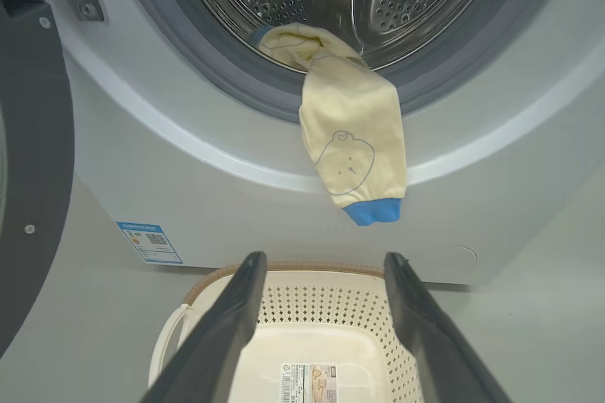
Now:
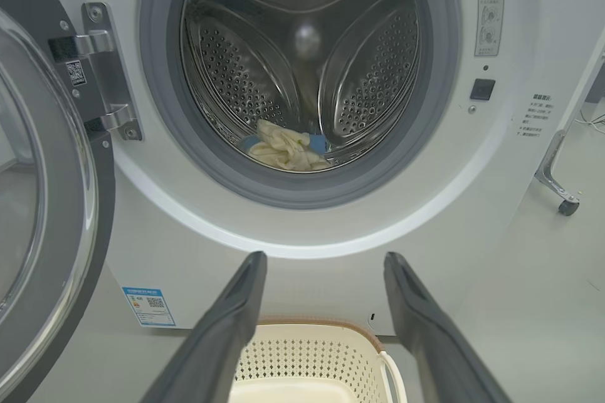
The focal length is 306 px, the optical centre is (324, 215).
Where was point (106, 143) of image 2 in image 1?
[46, 21]
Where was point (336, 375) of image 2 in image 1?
[361, 323]
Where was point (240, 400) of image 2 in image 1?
[255, 346]
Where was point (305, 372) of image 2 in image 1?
[326, 318]
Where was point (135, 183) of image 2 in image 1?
[102, 85]
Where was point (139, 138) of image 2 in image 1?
[100, 17]
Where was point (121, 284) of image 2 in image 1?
[114, 218]
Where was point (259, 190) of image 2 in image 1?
[273, 99]
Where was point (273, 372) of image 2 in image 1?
[291, 317]
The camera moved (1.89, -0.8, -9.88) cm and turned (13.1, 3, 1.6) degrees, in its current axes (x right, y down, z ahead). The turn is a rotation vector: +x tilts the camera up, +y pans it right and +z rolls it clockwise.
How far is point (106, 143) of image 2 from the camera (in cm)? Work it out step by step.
Match in image 1: (46, 21)
Lens distortion: too large to triangulate
Estimated depth: about 30.5 cm
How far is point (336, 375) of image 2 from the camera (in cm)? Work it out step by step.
Match in image 1: (361, 323)
Lens distortion: small
Corrected for the turn = (361, 323) rotated by (-13.1, -3, -1.6) degrees = (353, 408)
Parallax in y = 408 - 375 = 33 px
Pixels from centre = 408 - 215 = 193 px
Depth = (focal length * move down - pixels from centre * move ahead) / parallax = (306 * (-0.8) - 193 * (-9.88)) / 33 = (-244.8 - (-1906.84)) / 33 = 1662.04 / 33 = 50.4 cm
